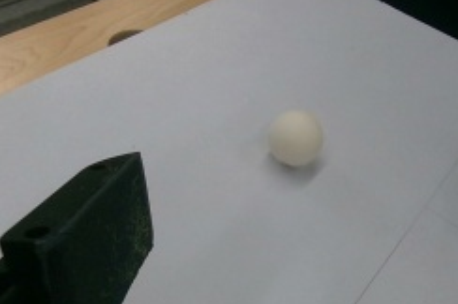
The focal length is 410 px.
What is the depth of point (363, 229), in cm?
28.1
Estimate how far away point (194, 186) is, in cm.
28.2
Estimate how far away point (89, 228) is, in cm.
7.3
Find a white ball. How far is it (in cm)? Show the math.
Position in the image: (297, 132)
Opposite edges: (295, 111), (295, 166)
Span in pixels = 166 - 111 = 55 px
True span ≈ 3.8 cm
Depth = focal length * true span / span in pixels = 410 * 3.8 / 55 = 28.3 cm
